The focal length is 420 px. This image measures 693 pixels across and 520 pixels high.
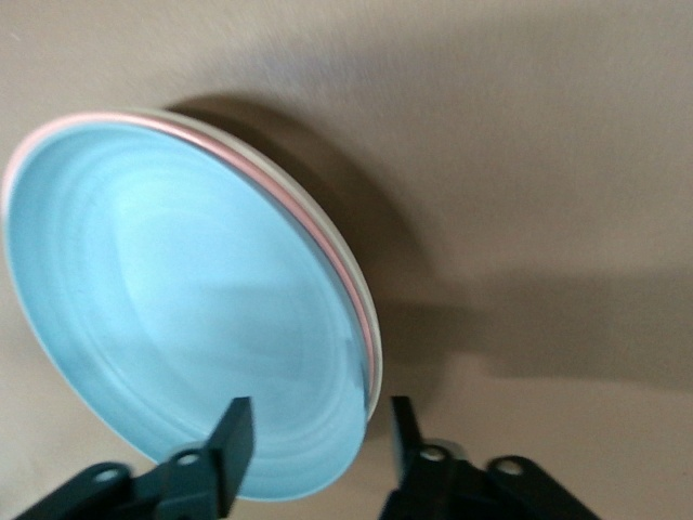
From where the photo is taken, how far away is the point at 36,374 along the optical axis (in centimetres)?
30.5

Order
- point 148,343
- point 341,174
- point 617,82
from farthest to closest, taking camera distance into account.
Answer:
point 148,343 > point 341,174 > point 617,82

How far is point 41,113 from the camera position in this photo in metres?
0.228

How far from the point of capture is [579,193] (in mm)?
142

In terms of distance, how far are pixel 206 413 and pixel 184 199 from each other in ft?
0.411

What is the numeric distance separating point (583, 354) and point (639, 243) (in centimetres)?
5.2

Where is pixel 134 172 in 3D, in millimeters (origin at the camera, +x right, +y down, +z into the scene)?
(-90, -37, 176)

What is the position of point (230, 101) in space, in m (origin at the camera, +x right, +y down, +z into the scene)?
(-0.051, -0.069, 0.178)

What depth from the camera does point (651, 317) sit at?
15.1 centimetres

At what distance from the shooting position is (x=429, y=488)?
0.096m

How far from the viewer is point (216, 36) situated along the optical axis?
0.549 feet

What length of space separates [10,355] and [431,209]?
13.05 inches

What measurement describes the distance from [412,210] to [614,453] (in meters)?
0.141

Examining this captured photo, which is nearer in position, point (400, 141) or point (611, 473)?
point (400, 141)

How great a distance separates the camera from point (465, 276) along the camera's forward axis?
0.571 feet

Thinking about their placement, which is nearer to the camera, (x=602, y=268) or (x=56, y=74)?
(x=602, y=268)

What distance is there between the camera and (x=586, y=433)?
0.610 feet
